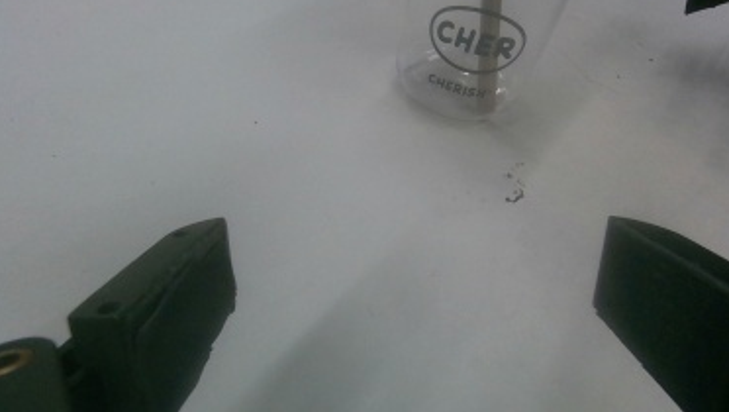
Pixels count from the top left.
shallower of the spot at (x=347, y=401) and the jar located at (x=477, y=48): spot at (x=347, y=401)
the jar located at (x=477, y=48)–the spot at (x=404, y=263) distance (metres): 0.105
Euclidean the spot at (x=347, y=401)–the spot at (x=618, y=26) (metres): 0.355
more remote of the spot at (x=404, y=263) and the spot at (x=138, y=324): spot at (x=404, y=263)
